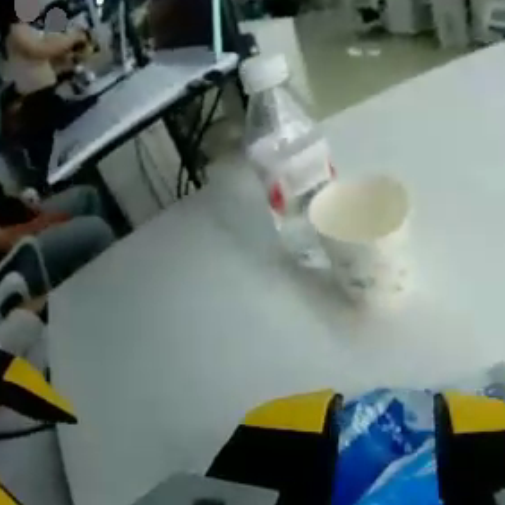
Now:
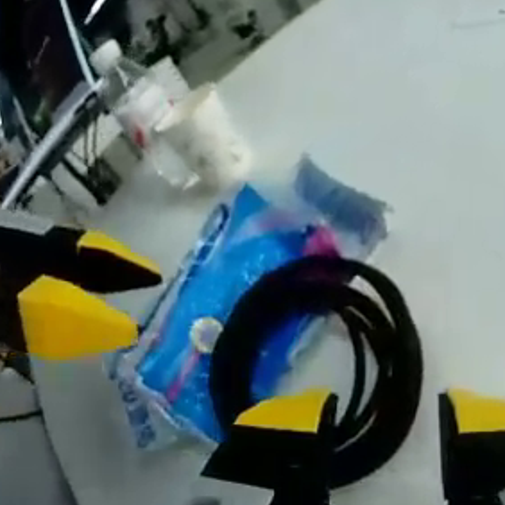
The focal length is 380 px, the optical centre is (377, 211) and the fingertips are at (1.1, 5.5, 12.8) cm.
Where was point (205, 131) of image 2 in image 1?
[379, 261]
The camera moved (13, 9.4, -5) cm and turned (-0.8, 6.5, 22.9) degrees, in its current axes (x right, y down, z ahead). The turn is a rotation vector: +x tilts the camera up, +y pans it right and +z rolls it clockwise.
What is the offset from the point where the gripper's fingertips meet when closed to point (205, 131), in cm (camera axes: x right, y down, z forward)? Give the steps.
Match in image 1: (379, 261)
Lens distortion: too large to triangulate
Estimated depth ≈ 28.6 cm
Right of the camera ≈ -14.3 cm
Down from the camera ≈ -6.6 cm
From the fingertips = (right, down, depth) − fingertips = (-14.3, -6.6, 28.6) − (1.1, 5.5, 12.8) = (-15.4, -12.1, 15.8) cm
Between the fingers? no
